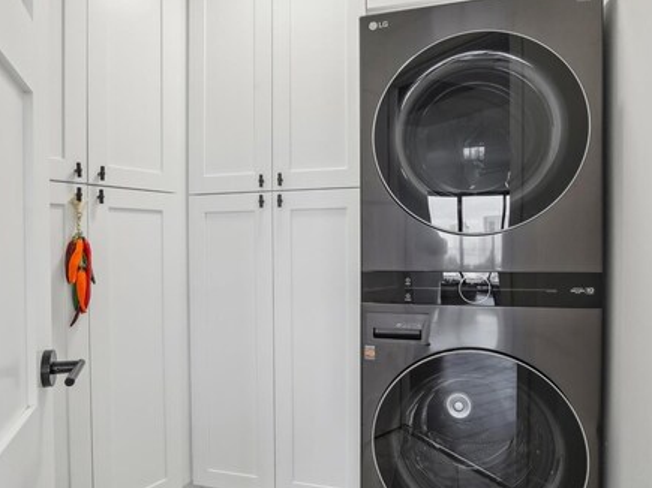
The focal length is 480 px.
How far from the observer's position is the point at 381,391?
1361mm

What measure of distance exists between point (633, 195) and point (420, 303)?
55 centimetres

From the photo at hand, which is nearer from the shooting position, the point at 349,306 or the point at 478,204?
the point at 478,204

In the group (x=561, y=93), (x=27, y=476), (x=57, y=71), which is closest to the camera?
(x=27, y=476)

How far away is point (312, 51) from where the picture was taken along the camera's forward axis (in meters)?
1.86

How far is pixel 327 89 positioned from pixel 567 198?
3.17 ft

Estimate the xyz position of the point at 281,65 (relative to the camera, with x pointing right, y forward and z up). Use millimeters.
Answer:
(-180, 1894, 697)

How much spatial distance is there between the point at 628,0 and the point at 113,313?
1.72 m

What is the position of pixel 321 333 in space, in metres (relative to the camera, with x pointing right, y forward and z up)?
(-0.02, 1.83, -0.34)

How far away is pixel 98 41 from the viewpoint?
5.35ft

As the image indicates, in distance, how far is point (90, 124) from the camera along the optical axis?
1.60 meters

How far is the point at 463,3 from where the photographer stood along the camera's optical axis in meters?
1.35

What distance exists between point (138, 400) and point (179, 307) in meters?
0.38

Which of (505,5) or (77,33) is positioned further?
(77,33)

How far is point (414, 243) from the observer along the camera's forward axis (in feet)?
4.46

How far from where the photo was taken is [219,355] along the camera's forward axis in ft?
6.35

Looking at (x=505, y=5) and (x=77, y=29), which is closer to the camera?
(x=505, y=5)

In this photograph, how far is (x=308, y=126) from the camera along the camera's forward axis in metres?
1.87

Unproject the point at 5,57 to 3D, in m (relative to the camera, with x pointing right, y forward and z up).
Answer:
(-0.41, 0.60, 0.24)

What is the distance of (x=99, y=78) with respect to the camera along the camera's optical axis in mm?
1630

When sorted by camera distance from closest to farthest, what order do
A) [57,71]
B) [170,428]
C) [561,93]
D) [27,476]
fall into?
[27,476] → [561,93] → [57,71] → [170,428]

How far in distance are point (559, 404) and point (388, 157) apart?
0.78 meters

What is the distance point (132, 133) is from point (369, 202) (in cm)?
95
